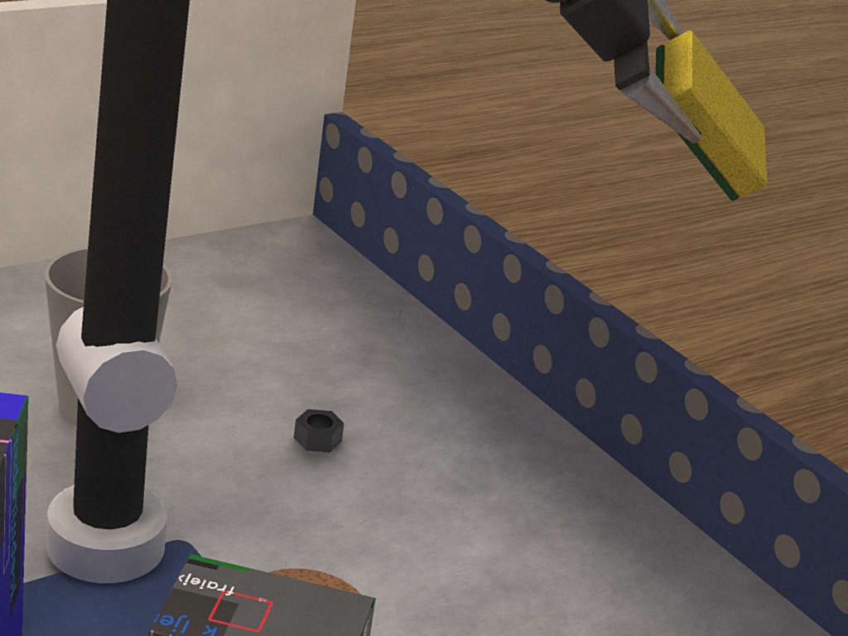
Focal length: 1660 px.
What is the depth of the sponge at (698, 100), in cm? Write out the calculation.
Physical size: about 12.1 cm
Opposite edges: (658, 46), (763, 186)
Size in pixels = sqrt((763 - 658)^2 + (186 - 46)^2) = 175 px
Distance = focal length * physical size / size in pixels = 1660 * 12.1 / 175 = 114.8 cm
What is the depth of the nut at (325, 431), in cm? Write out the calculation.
Physical size: about 3.6 cm
Opposite edges: (295, 428), (342, 433)
Size in pixels = sqrt((342 - 295)^2 + (433 - 428)^2) = 47 px
Distance = focal length * physical size / size in pixels = 1660 * 3.6 / 47 = 127.1 cm
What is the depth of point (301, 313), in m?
1.433
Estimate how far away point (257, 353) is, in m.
1.364
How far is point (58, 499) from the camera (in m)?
1.096
